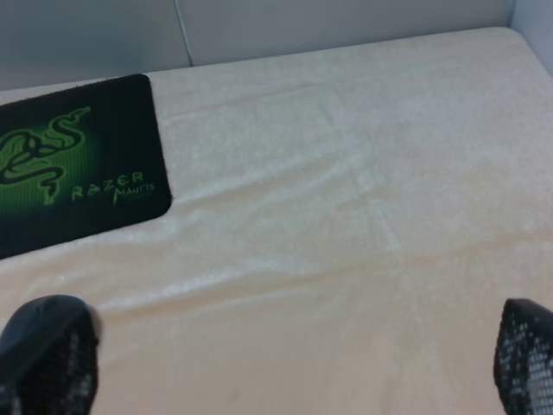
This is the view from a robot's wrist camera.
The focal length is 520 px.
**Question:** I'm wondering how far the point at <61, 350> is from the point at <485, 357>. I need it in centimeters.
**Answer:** 33.6

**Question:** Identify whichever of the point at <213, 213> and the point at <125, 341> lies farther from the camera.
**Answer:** point at <213, 213>

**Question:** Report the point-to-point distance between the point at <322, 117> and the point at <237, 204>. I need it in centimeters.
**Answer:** 15.1

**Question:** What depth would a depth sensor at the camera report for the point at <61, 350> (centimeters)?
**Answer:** 11.4

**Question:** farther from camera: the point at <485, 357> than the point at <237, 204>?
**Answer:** no

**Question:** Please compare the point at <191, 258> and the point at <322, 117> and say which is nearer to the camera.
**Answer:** point at <191, 258>

